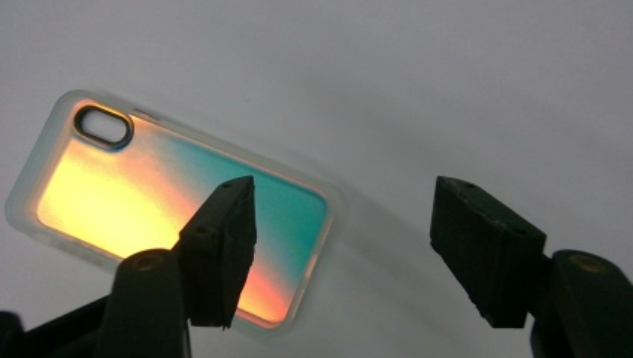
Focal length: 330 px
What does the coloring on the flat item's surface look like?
It has a shiny, iridescent blend of yellow, orange, pink and teal.
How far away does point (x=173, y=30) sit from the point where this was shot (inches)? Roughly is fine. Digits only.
7
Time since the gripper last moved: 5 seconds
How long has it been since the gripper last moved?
5 seconds
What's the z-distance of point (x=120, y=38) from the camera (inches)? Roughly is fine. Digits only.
7
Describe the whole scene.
A phone case with a frosted border and a shimmering back of yellow, orange and teal rests at an angle on a plain pale grey surface. Two dark gripper fingers reach in from the bottom of the view, with the left one partly covering the case. The rest of the surface is empty.
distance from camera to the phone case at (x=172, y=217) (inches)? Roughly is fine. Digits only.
6
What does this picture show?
A shiny, multicolored phone case lies on a plain light surface, with two black gripper fingers in front of the camera.
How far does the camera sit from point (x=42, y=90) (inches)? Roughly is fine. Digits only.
7
